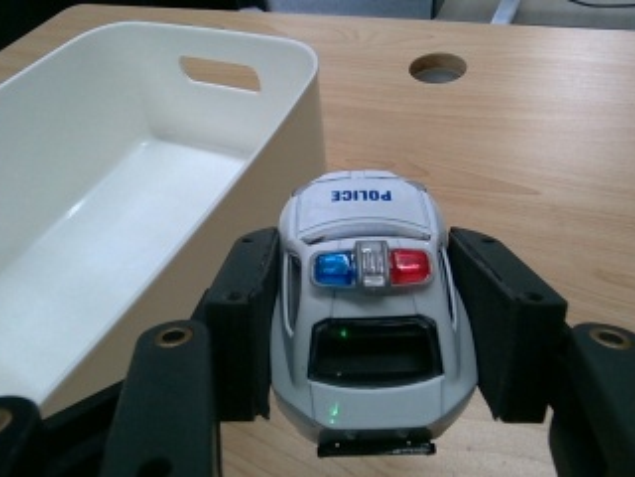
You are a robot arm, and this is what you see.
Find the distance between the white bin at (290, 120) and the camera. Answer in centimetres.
Close to 21.4 centimetres.

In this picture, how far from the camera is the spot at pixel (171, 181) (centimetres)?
Around 33.6 centimetres.

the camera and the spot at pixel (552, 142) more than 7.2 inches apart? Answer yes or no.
yes

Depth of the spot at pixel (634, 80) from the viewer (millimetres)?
About 326 millimetres from the camera.

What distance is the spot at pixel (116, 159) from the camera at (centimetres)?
I'd estimate 35.4 centimetres.

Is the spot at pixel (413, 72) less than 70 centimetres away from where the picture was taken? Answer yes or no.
yes

